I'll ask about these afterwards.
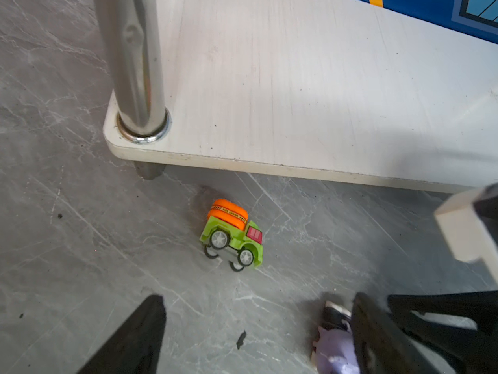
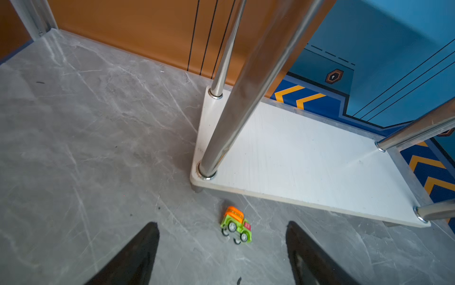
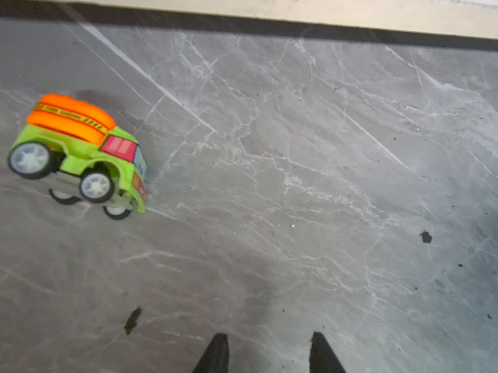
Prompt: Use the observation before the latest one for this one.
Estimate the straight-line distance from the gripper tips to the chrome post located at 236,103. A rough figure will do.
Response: 85 millimetres

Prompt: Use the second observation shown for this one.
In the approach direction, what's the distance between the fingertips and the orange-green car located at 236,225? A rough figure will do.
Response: 101 millimetres

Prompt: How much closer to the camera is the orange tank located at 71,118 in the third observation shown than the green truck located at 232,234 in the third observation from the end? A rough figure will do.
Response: 92 millimetres

